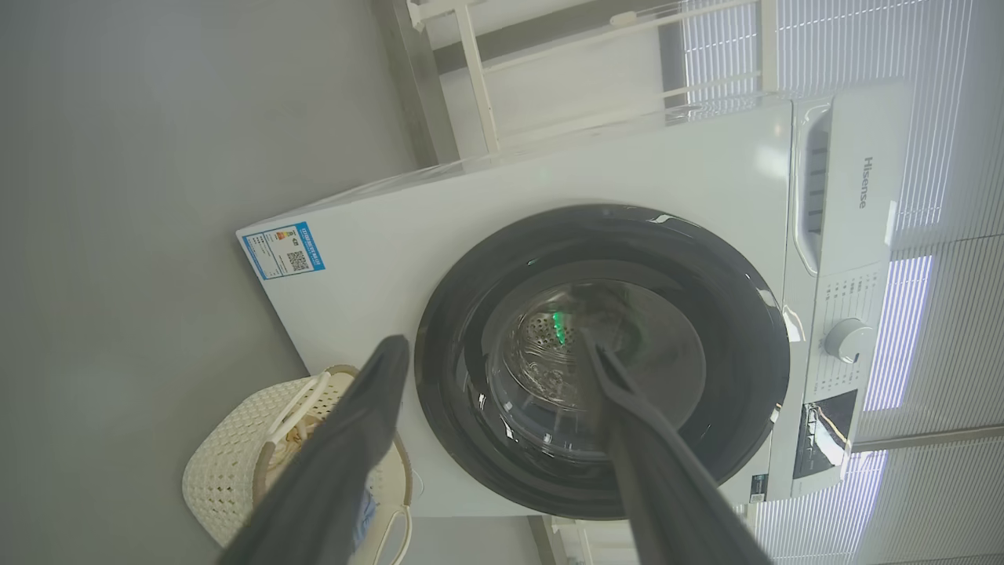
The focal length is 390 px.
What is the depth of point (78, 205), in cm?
37.0
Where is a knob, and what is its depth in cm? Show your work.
Position in the image: (847, 340)
Opposite edges: (840, 359), (860, 320)
Size in pixels = √((860 - 840)² + (359 - 320)²) = 44 px
Actual size ≈ 5.4 cm
Distance from the camera = focal length × actual size / size in pixels = 390 × 5.4 / 44 = 47.9 cm
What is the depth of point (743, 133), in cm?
39.6
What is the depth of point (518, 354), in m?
0.599
